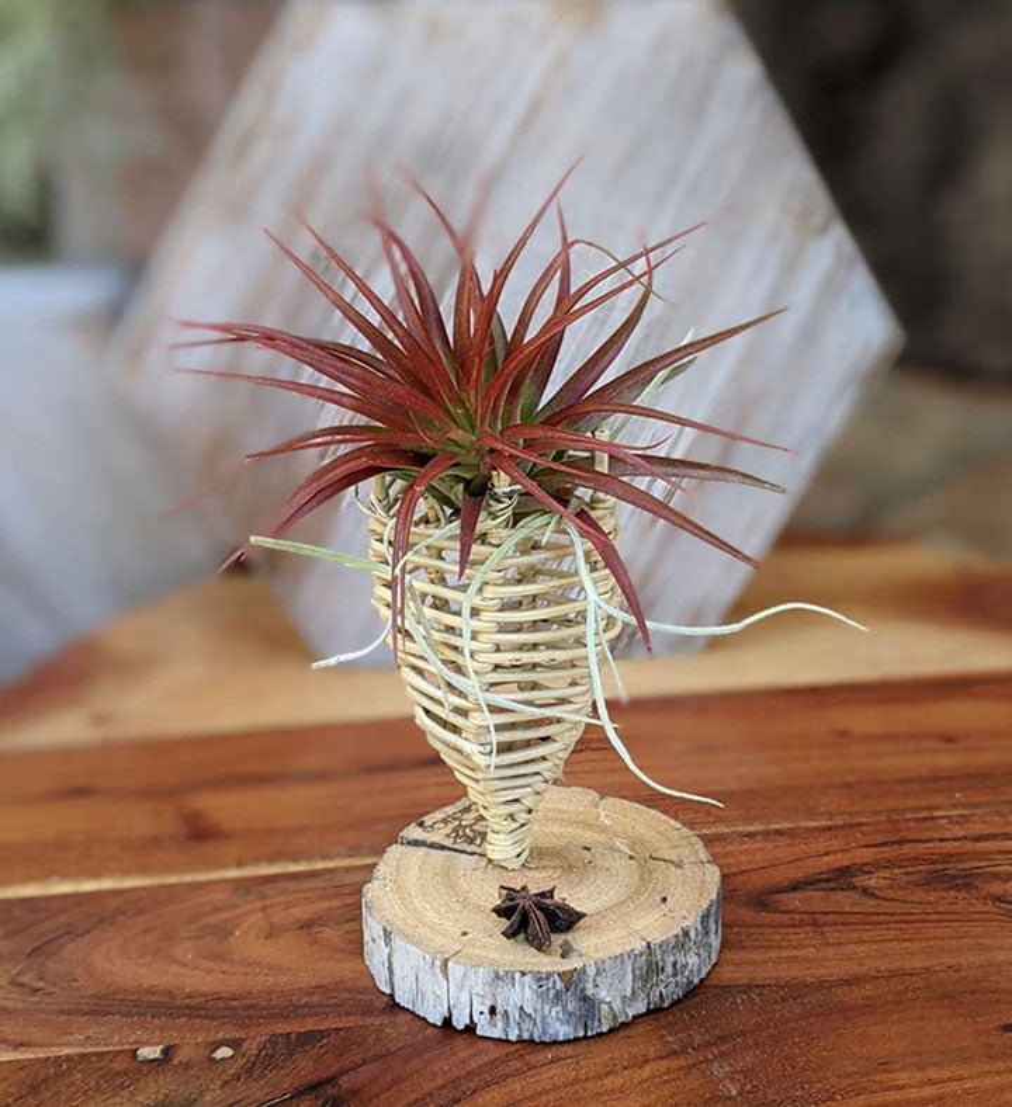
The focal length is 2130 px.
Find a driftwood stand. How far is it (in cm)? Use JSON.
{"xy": [579, 964], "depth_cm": 58.4}
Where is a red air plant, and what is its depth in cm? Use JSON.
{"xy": [485, 394], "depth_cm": 56.5}
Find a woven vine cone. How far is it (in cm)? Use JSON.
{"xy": [501, 652], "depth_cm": 58.3}
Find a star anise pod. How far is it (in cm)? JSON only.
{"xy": [534, 915], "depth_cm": 59.8}
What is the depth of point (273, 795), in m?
0.77
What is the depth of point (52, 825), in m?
0.76
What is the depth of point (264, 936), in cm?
66.0
